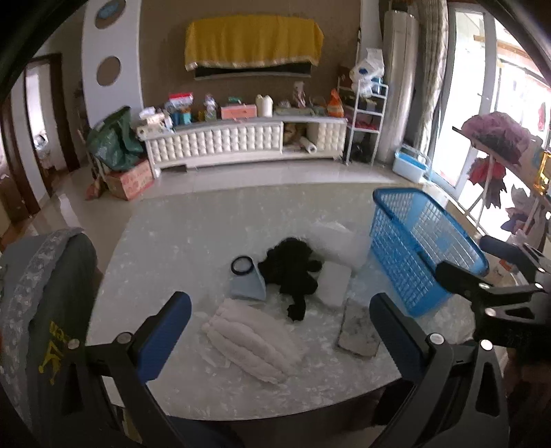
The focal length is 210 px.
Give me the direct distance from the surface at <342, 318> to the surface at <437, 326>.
Around 21 centimetres, point to point.

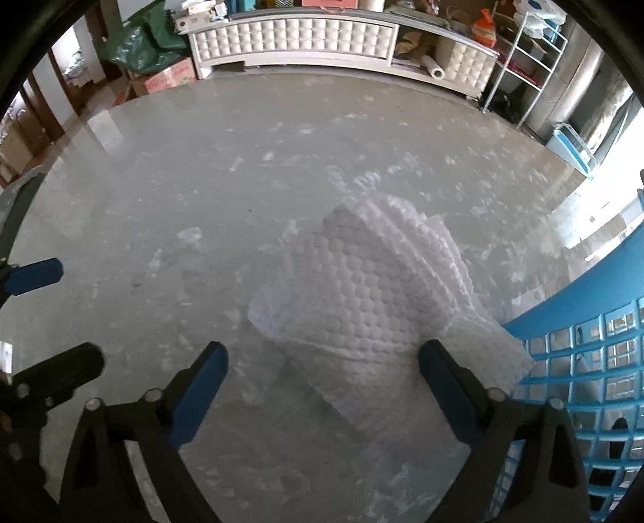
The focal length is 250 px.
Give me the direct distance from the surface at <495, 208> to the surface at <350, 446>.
Around 18 centimetres, point to point.

